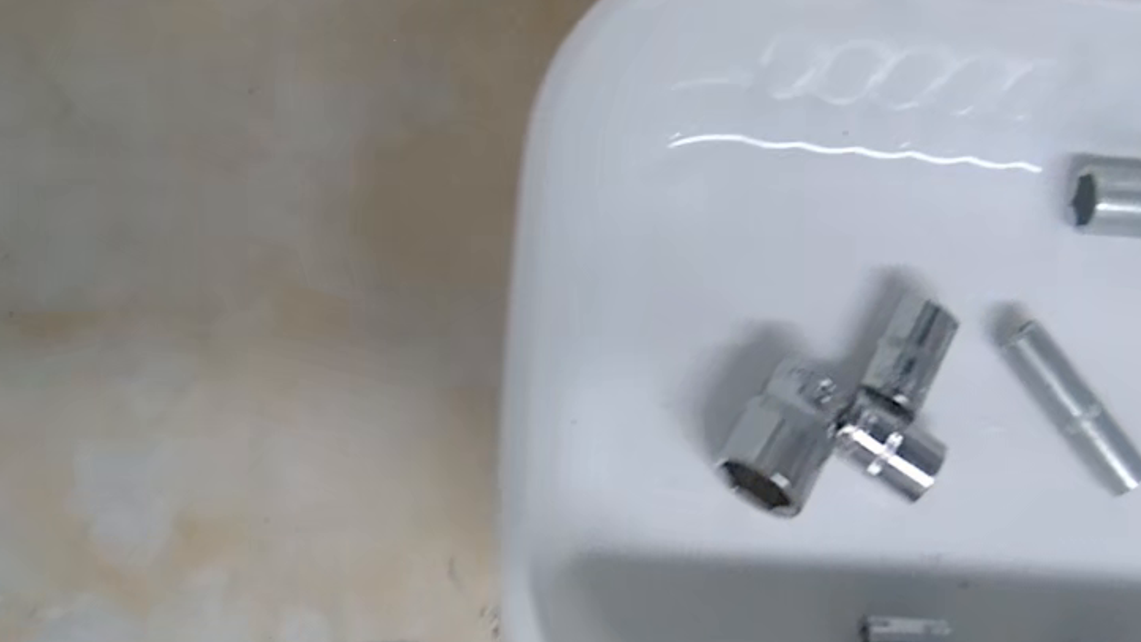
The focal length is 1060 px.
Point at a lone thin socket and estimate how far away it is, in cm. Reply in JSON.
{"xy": [1072, 402], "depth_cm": 27.3}
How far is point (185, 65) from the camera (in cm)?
26.3
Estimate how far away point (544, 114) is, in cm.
20.5
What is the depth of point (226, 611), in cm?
24.7
